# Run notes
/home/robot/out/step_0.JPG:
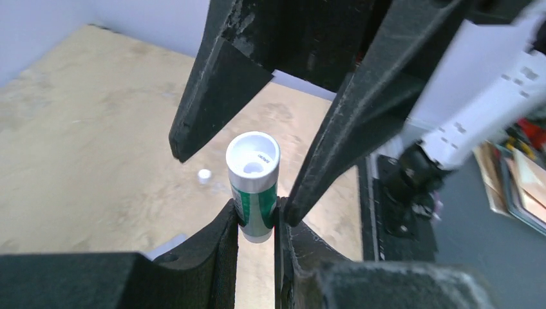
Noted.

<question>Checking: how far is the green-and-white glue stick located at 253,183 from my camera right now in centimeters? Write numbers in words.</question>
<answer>Ten centimetres</answer>
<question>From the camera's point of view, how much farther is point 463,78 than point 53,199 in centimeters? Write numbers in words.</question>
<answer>Twenty-seven centimetres</answer>
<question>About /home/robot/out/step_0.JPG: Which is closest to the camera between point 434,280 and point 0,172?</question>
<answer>Point 434,280</answer>
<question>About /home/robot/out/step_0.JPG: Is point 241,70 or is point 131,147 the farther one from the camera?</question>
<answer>Point 131,147</answer>
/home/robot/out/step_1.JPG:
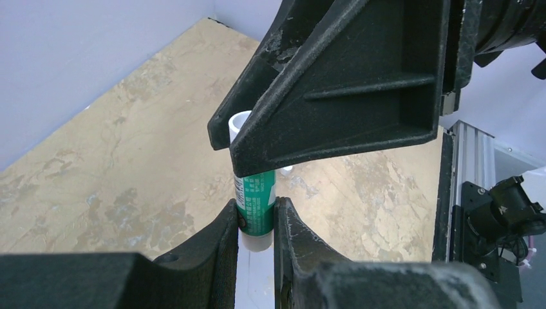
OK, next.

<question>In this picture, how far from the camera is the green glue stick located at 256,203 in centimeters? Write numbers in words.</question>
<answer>Twelve centimetres</answer>
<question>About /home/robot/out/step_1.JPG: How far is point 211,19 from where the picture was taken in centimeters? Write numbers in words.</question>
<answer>Seventy-eight centimetres</answer>
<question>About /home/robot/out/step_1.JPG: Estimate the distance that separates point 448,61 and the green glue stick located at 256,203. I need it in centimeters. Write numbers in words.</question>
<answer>Nine centimetres</answer>
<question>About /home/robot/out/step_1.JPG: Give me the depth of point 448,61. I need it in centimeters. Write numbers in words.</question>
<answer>Ten centimetres</answer>
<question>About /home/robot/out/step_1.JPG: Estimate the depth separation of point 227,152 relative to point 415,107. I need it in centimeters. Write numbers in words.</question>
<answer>Forty-three centimetres</answer>
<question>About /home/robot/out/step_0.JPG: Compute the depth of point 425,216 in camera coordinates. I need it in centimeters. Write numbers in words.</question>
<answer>Fifty-seven centimetres</answer>
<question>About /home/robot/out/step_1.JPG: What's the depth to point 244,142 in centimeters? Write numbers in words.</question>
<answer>Ten centimetres</answer>
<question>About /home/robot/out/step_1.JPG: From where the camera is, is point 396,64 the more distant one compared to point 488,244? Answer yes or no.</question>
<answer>No</answer>
